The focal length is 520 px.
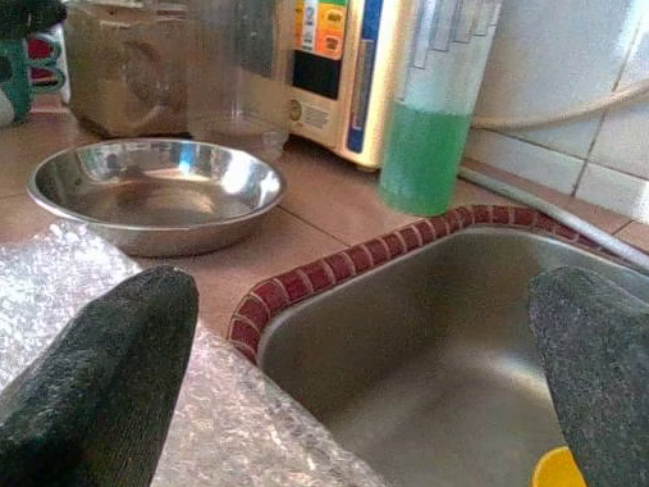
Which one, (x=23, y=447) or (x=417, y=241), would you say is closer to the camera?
(x=23, y=447)

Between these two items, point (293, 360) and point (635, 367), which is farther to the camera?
point (293, 360)

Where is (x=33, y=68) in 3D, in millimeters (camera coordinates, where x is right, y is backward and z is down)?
(-273, -485, -164)

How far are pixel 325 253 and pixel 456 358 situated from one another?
190 millimetres

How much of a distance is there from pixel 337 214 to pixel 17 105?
1.050ft

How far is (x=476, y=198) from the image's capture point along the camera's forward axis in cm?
44.7

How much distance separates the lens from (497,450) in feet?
1.274

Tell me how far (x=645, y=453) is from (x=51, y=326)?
21.1 centimetres

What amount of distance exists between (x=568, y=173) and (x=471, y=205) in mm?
119

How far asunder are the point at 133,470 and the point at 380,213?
33.7cm

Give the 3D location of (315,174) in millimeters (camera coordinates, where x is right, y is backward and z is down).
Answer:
(-8, -449, -59)

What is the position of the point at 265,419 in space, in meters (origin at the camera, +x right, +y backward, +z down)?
(-0.021, -0.178, 0.062)

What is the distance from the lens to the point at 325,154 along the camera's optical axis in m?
0.498

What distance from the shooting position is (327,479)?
0.159m

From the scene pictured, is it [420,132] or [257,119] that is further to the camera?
[257,119]

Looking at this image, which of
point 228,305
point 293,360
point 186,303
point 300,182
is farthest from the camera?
point 300,182

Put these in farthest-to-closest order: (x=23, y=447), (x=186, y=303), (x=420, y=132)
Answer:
(x=420, y=132)
(x=186, y=303)
(x=23, y=447)

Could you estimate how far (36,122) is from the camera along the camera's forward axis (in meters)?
0.492

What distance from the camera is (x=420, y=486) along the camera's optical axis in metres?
0.356

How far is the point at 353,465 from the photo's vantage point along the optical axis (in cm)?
16.4

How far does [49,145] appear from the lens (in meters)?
0.445

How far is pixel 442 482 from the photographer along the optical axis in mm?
360

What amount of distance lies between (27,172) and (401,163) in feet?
0.933
